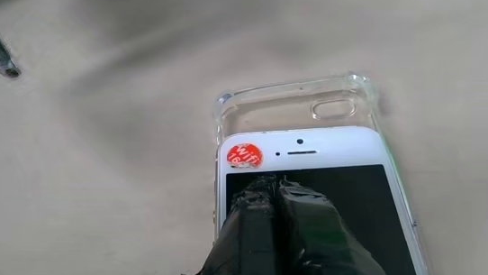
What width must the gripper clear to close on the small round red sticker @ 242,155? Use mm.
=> ~12 millimeters.
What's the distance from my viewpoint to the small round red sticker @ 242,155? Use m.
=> ~0.119 meters.
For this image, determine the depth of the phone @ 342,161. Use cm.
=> ~11.1 centimeters.
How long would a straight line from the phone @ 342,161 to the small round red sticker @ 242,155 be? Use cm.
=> ~3.2 centimeters.
